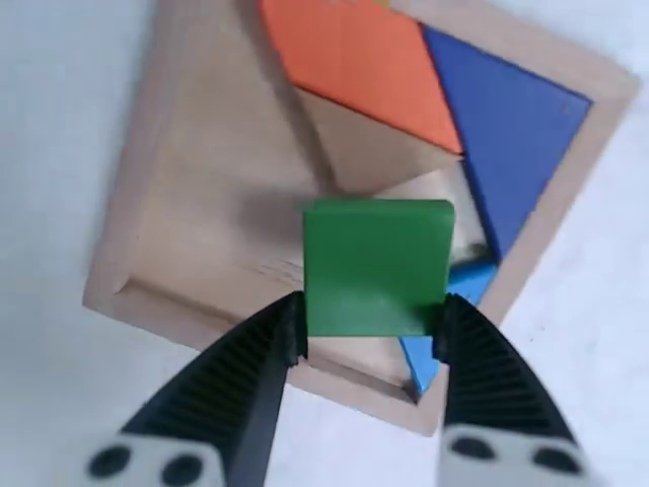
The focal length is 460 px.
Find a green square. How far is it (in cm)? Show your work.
Position in the image: (377, 266)
Edge pixels: (304, 268), (449, 268)
Span in the image = 449 - 304 = 145 px
True span ≈ 3.6 cm
Distance from the camera = focal length × true span / span in the image = 460 × 3.6 / 145 = 11.4 cm
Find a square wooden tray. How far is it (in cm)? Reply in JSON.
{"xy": [120, 296], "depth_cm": 14.3}
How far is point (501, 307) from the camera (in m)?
0.138
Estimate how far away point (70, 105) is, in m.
0.126
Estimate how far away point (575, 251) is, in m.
0.140
